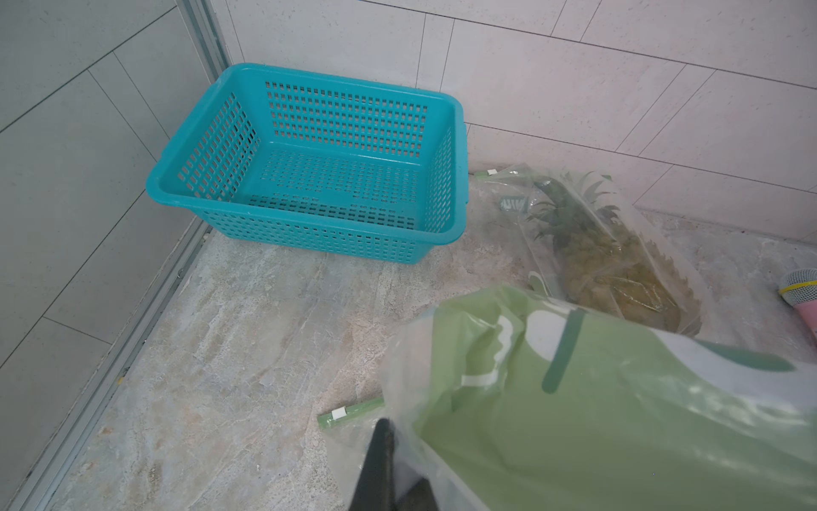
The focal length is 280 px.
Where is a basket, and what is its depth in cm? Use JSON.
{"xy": [304, 160], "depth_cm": 47.4}
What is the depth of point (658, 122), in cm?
41.1
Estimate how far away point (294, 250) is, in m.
0.389
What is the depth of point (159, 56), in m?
0.355
